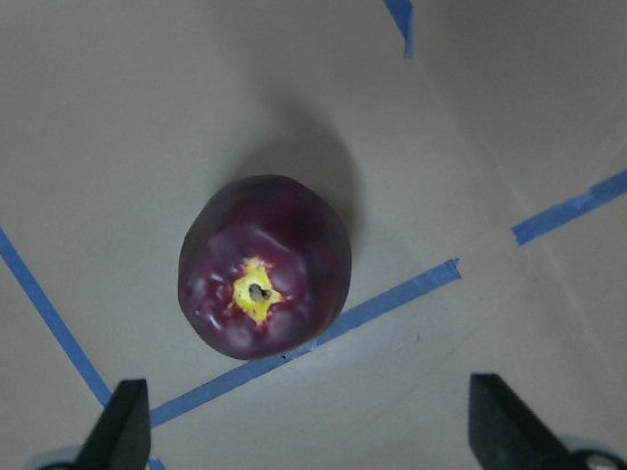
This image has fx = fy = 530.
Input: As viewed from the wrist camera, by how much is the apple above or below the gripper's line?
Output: 3 cm up
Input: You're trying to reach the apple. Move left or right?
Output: left
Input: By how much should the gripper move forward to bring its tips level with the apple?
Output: about 4 cm
